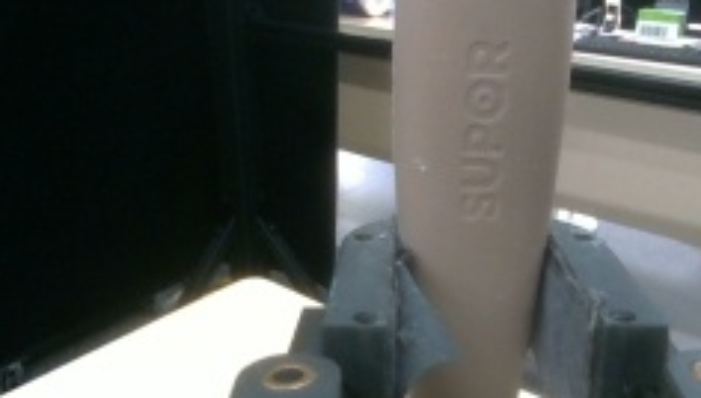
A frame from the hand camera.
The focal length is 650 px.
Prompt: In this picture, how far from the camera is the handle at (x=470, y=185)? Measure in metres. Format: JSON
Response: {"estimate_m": 0.088}

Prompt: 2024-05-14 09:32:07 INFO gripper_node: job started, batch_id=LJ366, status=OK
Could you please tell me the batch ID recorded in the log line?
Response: The batch ID recorded in the log line is LJ366.

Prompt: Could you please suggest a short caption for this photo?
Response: Gripper holding a beige object

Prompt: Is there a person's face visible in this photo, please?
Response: No, there isn't.

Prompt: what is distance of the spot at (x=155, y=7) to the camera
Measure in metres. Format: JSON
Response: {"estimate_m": 1.481}

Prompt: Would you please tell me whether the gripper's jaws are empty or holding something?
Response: Holding something

